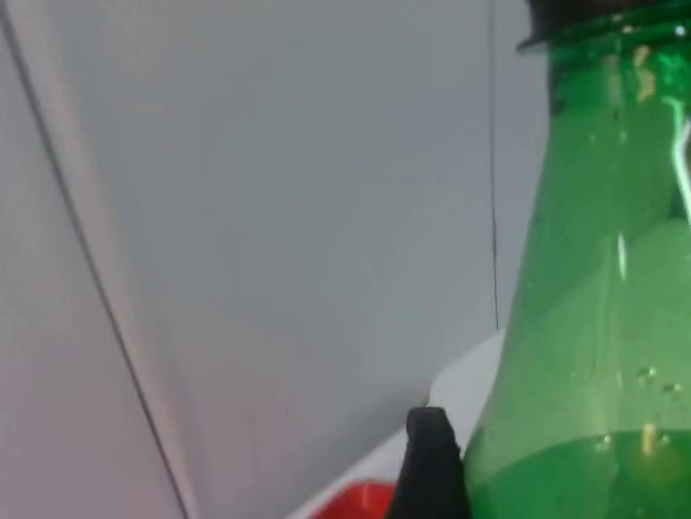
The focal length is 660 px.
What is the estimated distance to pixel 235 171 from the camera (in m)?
0.459

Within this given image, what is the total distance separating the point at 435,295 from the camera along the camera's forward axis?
2.141 feet

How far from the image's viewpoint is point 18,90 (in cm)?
35.7

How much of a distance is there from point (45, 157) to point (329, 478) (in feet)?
1.309

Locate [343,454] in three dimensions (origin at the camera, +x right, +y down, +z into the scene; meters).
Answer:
(-0.006, 0.177, 0.642)

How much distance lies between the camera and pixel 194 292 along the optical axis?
468 millimetres

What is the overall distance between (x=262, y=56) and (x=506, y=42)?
10.25 inches

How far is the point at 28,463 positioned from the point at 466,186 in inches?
16.83

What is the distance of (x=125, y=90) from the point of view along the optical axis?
393 mm

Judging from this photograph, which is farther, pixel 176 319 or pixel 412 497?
pixel 176 319

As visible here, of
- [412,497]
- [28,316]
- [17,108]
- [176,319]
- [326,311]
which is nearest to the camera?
[412,497]

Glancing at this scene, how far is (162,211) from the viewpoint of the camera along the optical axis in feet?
1.417

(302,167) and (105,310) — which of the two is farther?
(302,167)

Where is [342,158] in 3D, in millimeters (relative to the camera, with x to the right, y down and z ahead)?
(-5, -89, 519)

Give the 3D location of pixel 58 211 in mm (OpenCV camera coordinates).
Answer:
(-170, -35, 391)

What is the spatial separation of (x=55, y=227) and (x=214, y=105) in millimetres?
125

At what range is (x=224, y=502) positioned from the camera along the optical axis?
0.555 meters

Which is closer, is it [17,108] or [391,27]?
[17,108]

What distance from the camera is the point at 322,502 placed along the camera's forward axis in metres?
0.613

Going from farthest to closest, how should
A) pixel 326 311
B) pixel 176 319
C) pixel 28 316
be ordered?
1. pixel 326 311
2. pixel 176 319
3. pixel 28 316

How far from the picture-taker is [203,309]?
0.478 metres

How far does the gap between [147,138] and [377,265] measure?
24.2cm

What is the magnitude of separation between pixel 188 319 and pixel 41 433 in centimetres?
11.6
